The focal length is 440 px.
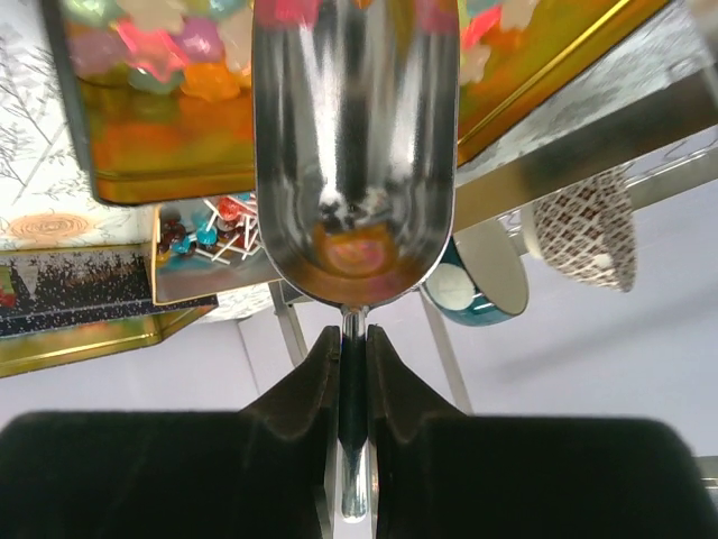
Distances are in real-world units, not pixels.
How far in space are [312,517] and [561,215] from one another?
27.9 centimetres

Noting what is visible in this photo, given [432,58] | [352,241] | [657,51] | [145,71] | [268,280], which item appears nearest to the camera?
[432,58]

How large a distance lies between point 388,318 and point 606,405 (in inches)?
13.12

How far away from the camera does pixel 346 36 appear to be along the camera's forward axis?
106mm

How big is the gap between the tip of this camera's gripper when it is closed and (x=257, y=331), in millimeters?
761

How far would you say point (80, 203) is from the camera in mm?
251

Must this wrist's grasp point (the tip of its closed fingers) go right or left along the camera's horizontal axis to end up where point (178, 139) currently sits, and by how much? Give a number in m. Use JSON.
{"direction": "left", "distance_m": 0.069}

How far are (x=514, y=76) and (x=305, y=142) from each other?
0.364 ft

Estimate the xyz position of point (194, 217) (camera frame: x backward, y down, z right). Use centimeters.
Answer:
(-30.8, -4.0, -11.5)

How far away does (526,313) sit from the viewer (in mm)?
601

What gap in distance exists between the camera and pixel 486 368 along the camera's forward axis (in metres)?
0.63

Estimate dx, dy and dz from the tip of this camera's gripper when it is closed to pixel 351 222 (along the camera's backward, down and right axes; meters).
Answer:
(0.021, -0.034, -0.001)

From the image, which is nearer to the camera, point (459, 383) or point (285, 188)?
point (285, 188)

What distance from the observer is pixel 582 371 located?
1.865ft

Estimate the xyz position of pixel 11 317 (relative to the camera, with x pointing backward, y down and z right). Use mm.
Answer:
(-268, 26, -214)

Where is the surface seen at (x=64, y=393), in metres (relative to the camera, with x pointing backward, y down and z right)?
(-0.609, 0.166, -0.412)

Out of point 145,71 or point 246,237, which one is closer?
point 145,71

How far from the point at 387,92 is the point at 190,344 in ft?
2.52

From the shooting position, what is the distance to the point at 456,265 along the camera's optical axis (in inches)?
13.22

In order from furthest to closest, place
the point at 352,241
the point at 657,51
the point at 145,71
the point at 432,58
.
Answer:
1. the point at 657,51
2. the point at 145,71
3. the point at 352,241
4. the point at 432,58

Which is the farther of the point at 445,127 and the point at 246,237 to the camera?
the point at 246,237

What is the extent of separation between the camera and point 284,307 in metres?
0.44

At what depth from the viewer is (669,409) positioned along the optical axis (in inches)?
20.57

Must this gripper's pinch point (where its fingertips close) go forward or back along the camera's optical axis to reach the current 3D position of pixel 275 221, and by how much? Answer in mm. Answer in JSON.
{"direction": "back", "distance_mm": 20}

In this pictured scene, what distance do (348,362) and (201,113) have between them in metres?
0.13

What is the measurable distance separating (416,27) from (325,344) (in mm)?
81

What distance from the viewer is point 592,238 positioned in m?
0.28
